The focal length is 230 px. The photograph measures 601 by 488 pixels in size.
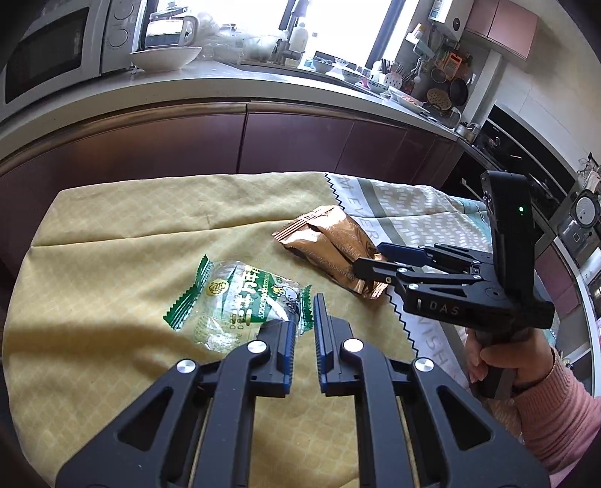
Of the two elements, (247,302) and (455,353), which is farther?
(455,353)

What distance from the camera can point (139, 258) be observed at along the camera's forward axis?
0.151 m

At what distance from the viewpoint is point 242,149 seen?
1.557 feet

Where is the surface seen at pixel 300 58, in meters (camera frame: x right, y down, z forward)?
(-0.013, -0.806, 0.772)

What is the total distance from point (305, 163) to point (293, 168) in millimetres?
39

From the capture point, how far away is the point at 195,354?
0.390 ft

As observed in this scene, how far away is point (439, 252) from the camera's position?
198 millimetres

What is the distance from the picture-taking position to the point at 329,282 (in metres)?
0.196

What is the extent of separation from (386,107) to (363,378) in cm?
77.7

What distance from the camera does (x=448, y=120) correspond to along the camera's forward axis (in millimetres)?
1309

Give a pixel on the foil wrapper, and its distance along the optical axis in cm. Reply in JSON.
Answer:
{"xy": [330, 243], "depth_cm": 20.8}

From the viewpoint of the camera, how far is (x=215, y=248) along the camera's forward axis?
182mm

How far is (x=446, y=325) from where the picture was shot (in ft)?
0.653

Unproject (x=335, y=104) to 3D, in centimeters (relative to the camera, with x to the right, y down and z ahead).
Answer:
(8.3, -35.5, 51.1)

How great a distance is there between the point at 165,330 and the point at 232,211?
131 mm

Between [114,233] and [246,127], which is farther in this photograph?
[246,127]

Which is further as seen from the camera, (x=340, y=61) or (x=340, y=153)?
(x=340, y=61)

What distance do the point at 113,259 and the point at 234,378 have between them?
0.157 meters

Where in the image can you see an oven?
(526,150)

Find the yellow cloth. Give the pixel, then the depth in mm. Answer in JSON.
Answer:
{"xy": [112, 243], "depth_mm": 149}
